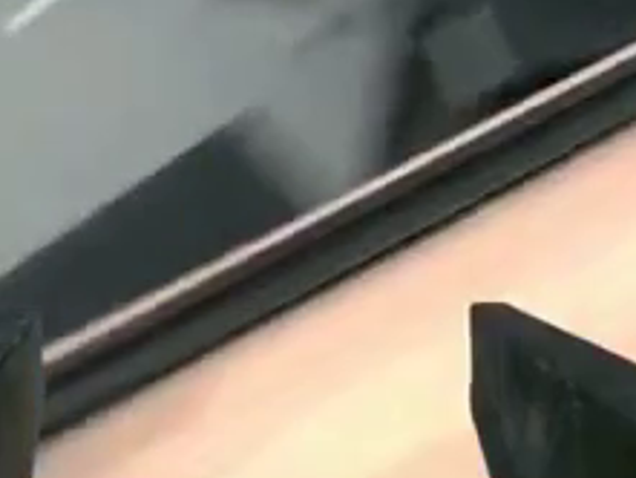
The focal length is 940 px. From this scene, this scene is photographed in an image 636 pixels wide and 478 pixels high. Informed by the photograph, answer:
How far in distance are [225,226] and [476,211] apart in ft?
0.310

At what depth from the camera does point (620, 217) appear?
36.6 cm

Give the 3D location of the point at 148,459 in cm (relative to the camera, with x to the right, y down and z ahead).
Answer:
(-5.8, 7.5, 31.7)

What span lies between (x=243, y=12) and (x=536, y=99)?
117.1 cm

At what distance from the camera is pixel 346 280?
1.145ft

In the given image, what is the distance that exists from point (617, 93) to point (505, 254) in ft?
0.253

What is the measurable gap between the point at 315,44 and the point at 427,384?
3.860ft

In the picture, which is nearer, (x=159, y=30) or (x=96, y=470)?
(x=96, y=470)

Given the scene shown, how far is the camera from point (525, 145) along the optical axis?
361mm

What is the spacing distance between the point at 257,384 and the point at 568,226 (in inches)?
5.11

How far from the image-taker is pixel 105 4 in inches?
58.17

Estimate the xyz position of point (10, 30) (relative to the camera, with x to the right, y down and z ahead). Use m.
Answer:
(-0.502, -0.340, 1.447)

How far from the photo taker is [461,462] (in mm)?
324

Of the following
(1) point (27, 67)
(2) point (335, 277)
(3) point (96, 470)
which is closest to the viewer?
(3) point (96, 470)

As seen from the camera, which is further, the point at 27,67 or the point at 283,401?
the point at 27,67

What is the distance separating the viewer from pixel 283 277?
13.11 inches

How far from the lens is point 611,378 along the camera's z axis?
0.090m

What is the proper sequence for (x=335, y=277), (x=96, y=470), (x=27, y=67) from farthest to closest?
(x=27, y=67)
(x=335, y=277)
(x=96, y=470)

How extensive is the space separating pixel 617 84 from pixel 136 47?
1.165m

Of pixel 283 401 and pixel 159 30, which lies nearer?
pixel 283 401

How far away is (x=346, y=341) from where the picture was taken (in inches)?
13.36

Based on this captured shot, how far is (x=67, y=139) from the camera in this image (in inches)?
53.61

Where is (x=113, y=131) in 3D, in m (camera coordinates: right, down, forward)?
(-0.309, -0.162, 1.370)
